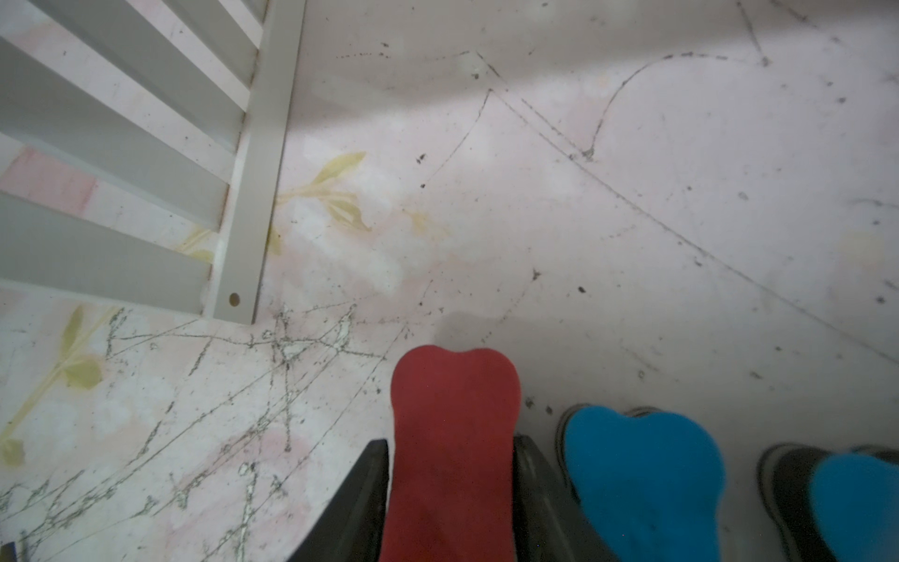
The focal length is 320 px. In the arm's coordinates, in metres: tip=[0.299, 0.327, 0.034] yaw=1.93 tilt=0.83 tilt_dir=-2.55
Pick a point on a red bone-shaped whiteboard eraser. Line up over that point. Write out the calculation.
Red bone-shaped whiteboard eraser: at (454, 389)
Spot straight below the gripper: (446, 454)
Error right in the picture ≈ 0.004 m
Error up in the picture ≈ 0.018 m
Picture right, in the arm's axes = (cos(yaw), sin(yaw)) = (cos(1.93), sin(1.93)) = (-0.352, 0.936)
Picture up, in the arm's axes = (-sin(yaw), cos(yaw)) = (-0.936, -0.352)
Move = error right × picture right + error up × picture up = 0.004 × (-0.352, 0.936) + 0.018 × (-0.936, -0.352) = (-0.018, -0.003) m
New position = tip + move = (0.299, 0.327) + (-0.018, -0.003) = (0.281, 0.324) m
Distance to move = √((-0.018)² + (-0.003)²) = 0.018 m
Lined up to begin with (within 0.02 m)? 0.018 < 0.02, so yes
